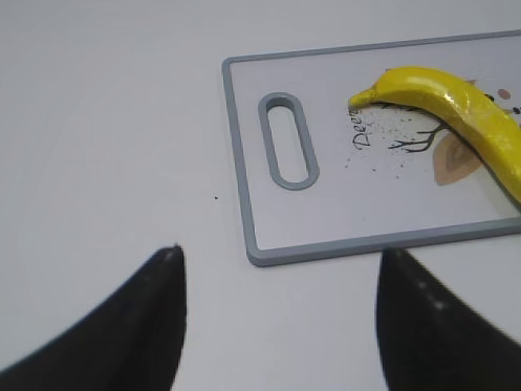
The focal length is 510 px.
1. How much left-right adjustment before the fingers are lined up with the board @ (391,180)? Answer in centimetres.
9.2 centimetres right
2. What's the along-axis gap between the gripper tips and the board? Answer in centimetres.
27.9 centimetres
